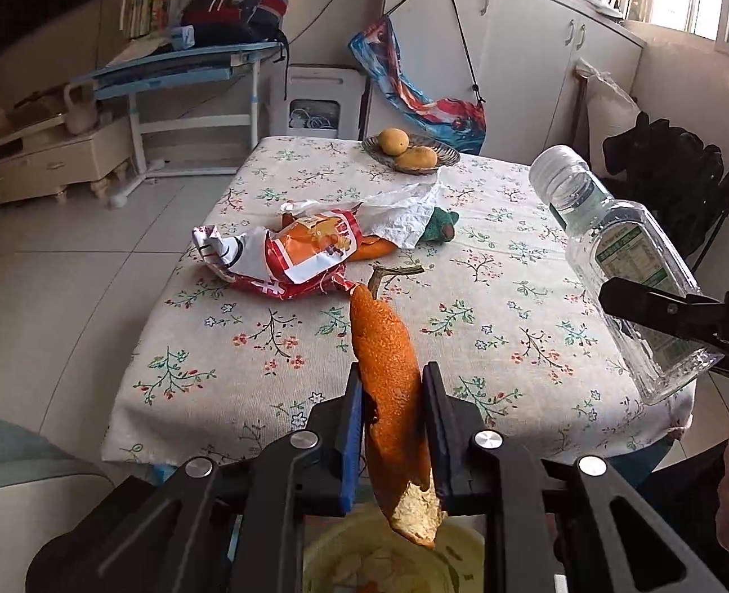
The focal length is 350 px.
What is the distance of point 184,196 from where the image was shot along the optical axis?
1.238 metres

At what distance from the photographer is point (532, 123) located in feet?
4.032

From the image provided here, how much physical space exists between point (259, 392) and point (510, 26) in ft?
4.785

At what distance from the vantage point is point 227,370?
0.682 ft

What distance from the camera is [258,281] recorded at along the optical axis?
0.822 feet

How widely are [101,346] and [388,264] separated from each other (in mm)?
808

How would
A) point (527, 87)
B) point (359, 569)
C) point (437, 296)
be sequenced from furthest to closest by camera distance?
point (527, 87), point (359, 569), point (437, 296)

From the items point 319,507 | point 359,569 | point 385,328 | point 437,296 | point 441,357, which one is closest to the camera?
point 319,507

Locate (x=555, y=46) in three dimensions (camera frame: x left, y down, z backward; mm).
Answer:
(-758, -1020, -980)

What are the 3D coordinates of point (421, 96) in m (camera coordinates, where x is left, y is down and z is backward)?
(-0.206, -0.755, -1.144)

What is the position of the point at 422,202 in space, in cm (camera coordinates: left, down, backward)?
(-5.9, -9.8, -34.7)

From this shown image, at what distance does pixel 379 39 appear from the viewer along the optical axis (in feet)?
3.221

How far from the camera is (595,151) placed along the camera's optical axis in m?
1.087

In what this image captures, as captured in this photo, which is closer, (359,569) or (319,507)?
(319,507)

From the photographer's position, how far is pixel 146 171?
1.318m

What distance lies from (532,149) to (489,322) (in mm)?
1396

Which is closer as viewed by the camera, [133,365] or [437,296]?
[133,365]

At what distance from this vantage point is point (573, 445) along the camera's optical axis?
203 mm

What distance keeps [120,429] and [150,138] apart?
1.718 m

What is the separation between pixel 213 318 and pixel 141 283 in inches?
32.60

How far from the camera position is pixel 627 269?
0.136 meters

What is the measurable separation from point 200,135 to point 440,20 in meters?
1.172

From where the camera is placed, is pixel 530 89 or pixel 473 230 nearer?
pixel 473 230
